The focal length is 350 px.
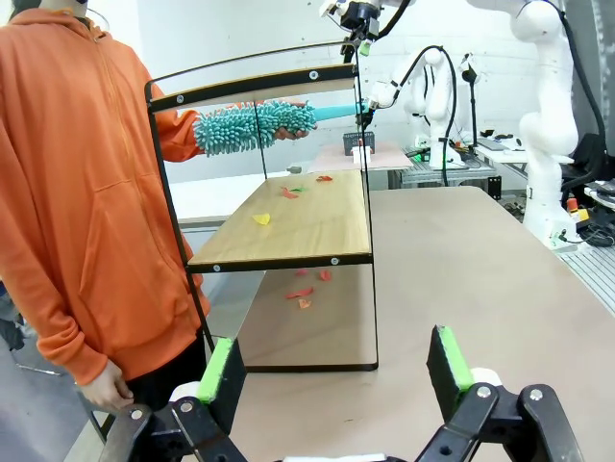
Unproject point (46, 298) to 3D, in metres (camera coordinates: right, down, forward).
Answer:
(-0.368, 0.088, 0.386)

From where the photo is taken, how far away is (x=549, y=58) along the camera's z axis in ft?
2.284

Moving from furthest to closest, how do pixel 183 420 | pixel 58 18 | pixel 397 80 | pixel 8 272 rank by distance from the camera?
pixel 397 80 > pixel 58 18 > pixel 8 272 > pixel 183 420

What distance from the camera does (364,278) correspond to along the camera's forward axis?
0.617 meters

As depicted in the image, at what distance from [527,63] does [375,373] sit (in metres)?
3.951

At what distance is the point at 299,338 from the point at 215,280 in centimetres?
206.4

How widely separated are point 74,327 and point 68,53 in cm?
42.9

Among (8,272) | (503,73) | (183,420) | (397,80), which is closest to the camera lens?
(183,420)

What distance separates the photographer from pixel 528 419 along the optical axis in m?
0.074

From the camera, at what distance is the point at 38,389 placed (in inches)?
54.04

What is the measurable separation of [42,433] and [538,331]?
1.911m

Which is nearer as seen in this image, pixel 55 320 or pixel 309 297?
pixel 55 320

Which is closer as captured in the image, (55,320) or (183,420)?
(183,420)

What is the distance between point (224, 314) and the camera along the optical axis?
2156 millimetres

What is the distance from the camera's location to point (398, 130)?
3.301 meters

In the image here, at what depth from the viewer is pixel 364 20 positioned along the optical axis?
29.30 inches

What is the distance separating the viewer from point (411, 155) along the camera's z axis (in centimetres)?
232.2

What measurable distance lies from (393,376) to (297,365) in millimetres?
120

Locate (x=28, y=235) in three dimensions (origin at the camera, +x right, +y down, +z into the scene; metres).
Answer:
(-0.387, -0.001, 0.370)

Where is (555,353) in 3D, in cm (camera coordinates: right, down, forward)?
(32.6, 15.4, 35.7)

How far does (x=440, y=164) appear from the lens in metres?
1.966

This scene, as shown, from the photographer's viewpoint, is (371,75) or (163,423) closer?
(163,423)

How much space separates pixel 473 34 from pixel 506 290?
3.510 m
